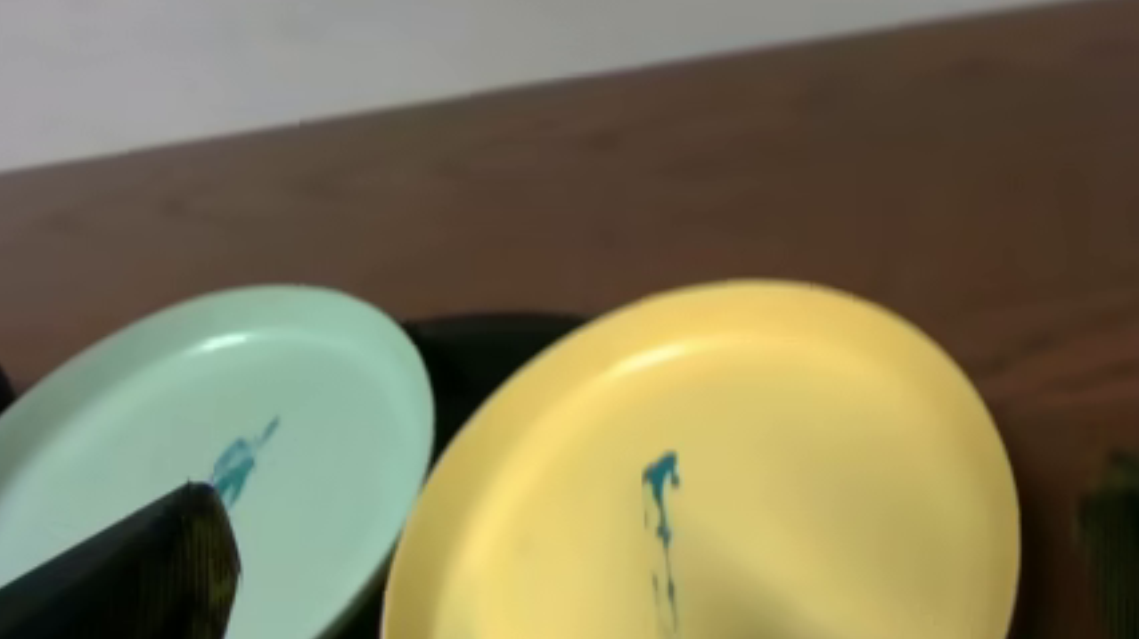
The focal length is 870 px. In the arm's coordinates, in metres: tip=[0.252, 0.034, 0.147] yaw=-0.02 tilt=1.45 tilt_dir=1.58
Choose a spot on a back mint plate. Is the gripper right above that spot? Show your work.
Back mint plate: at (161, 455)
Where the gripper would land: below the picture
Gap right in the picture ≈ -0.215 m
Gap up in the picture ≈ 0.171 m
Picture right, in the arm's axes = (cos(yaw), sin(yaw)) = (cos(-0.02), sin(-0.02)) = (1.000, -0.020)
Picture up, in the arm's axes = (-sin(yaw), cos(yaw)) = (0.020, 1.000)
Move = gap right × picture right + gap up × picture up = -0.215 × (1.000, -0.020) + 0.171 × (0.020, 1.000) = (-0.212, 0.175) m
Goal = tip + move = (0.252, 0.034) + (-0.212, 0.175) = (0.040, 0.209) m
Distance to move = √((-0.212)² + 0.175²) = 0.275 m
Lined up (within 0.02 m)? 0.275 ≥ 0.02, so no
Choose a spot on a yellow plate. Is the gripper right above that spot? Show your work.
Yellow plate: at (723, 522)
Where the gripper would land: below the picture
Gap right in the picture ≈ -0.003 m
Gap up in the picture ≈ 0.108 m
Picture right, in the arm's axes = (cos(yaw), sin(yaw)) = (cos(-0.02), sin(-0.02)) = (1.000, -0.020)
Picture up, in the arm's axes = (-sin(yaw), cos(yaw)) = (0.020, 1.000)
Move = gap right × picture right + gap up × picture up = -0.003 × (1.000, -0.020) + 0.108 × (0.020, 1.000) = (-0.001, 0.108) m
Goal = tip + move = (0.252, 0.034) + (-0.001, 0.108) = (0.251, 0.142) m
Distance to move = √((-0.001)² + 0.108²) = 0.108 m
Lined up (within 0.02 m)? 0.108 ≥ 0.02, so no
